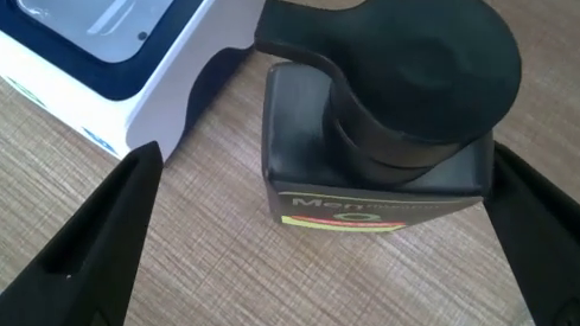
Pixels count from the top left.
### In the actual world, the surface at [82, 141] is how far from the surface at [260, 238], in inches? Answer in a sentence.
The 3D distance between the surface at [82, 141] and the surface at [260, 238] comes to 4.2 inches.

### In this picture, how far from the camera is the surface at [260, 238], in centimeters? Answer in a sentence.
In this image, the depth of the surface at [260, 238] is roughly 18.9 centimeters.

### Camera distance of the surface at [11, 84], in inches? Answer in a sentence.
The estimated depth of the surface at [11, 84] from the camera is 7.7 inches.

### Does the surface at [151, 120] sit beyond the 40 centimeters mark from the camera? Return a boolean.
False

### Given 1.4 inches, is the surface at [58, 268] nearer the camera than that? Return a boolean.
False

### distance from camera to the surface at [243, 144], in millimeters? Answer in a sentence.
The surface at [243, 144] has a depth from the camera of 202 millimeters.

